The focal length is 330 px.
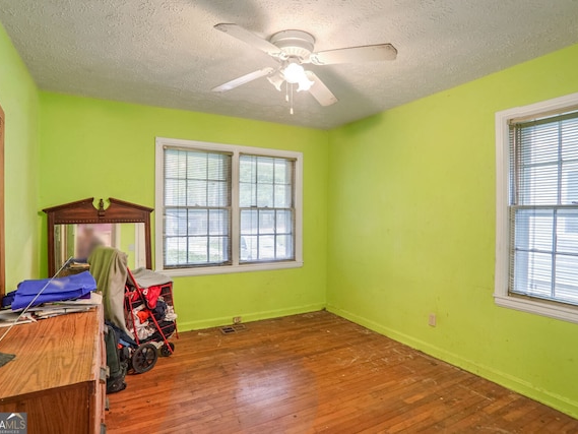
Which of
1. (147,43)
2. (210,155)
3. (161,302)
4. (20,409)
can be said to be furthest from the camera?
(210,155)

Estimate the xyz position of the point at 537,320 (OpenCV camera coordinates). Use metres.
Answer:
(1.87, 0.78, 2.50)

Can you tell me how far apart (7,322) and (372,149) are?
3586 mm

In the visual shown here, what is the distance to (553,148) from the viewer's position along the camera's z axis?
2461 mm

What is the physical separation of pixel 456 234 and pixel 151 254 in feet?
10.2

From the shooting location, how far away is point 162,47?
232 cm

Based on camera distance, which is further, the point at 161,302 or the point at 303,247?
the point at 303,247

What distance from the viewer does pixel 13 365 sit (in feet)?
3.93

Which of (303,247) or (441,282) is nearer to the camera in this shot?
(441,282)

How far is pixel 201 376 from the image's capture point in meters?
2.77

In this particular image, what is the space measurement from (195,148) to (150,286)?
5.46 ft

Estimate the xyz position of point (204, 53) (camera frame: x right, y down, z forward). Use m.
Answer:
(-0.61, -1.19, 2.41)

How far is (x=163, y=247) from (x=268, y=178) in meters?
1.58

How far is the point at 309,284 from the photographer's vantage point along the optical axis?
15.2ft

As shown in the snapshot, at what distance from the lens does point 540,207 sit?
252 centimetres

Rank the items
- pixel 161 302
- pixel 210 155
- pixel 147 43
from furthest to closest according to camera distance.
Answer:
pixel 210 155, pixel 161 302, pixel 147 43

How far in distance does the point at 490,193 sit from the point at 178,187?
3154 millimetres

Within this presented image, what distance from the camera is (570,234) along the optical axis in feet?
7.83

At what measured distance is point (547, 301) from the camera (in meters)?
2.48

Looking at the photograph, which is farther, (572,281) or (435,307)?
(435,307)

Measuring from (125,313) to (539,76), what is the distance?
150 inches

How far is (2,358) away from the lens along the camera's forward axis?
47.8 inches

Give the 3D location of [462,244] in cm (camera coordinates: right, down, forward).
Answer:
(157, 25, 301)
